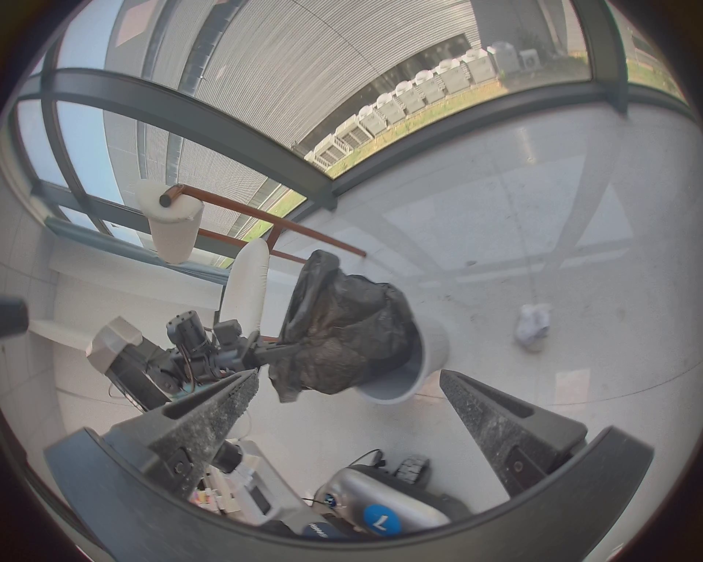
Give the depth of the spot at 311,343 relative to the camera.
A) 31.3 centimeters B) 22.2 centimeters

A

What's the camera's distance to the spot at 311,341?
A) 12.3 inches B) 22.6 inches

A

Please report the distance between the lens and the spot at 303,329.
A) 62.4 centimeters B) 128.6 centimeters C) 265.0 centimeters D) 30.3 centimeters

D

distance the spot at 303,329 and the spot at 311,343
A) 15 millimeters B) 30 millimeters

B

